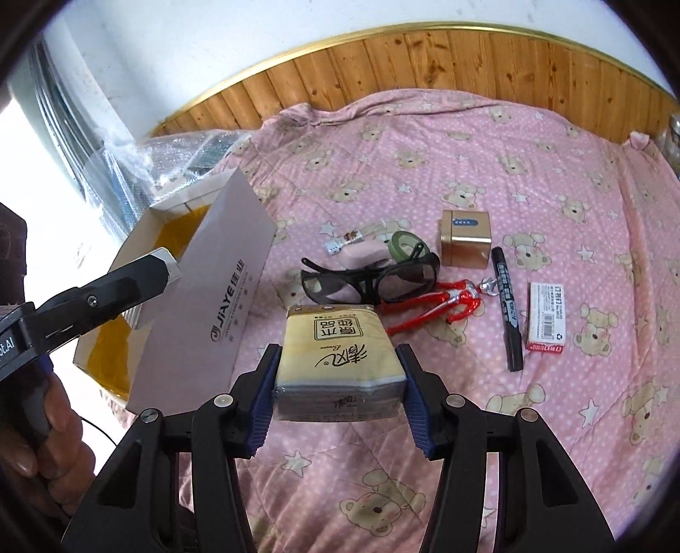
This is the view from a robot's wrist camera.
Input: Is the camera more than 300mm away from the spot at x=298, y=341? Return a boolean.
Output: False
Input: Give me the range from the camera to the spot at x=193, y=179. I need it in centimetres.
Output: The distance from the camera to the spot at x=193, y=179 is 71.0cm.
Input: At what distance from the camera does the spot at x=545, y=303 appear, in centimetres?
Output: The z-distance from the camera to the spot at x=545, y=303 is 18.8cm.
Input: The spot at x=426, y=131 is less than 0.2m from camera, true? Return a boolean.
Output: False
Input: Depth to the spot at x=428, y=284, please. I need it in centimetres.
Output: The range from the camera to the spot at x=428, y=284 is 25.1cm.
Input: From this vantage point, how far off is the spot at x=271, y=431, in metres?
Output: In this image, the depth of the spot at x=271, y=431 is roughly 0.220m.
